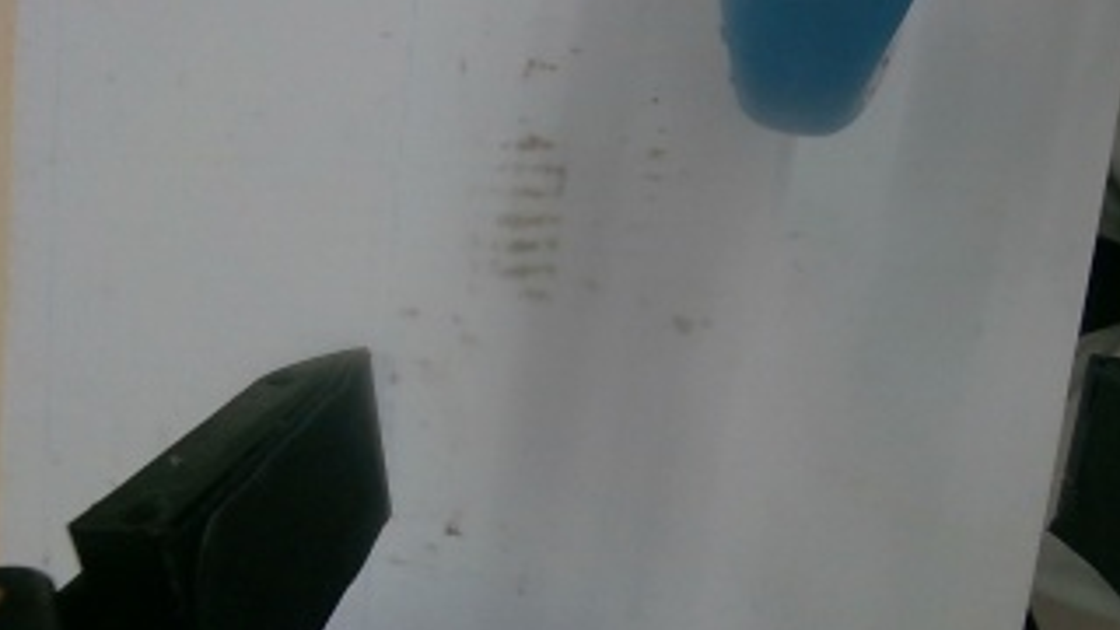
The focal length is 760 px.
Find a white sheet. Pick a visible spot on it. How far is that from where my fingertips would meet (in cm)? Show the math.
Where the fingertips would meet: pixel (709, 408), depth ~ 11.4 cm
White sheet: pixel (603, 372), depth ~ 33.9 cm
Ahead = object depth - fingertip depth = 33.9 - 11.4 = 22.5 cm
Right of the fingertips ~ -2.8 cm
Down from the fingertips ~ -0.1 cm
Distance = sqrt(ahead**2 + right**2 + down**2) = sqrt(22.5**2 + (-2.8)**2 + (-0.1)**2) = 22.7 cm
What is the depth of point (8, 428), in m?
0.39
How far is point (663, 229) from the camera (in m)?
0.33
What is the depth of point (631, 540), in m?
0.34
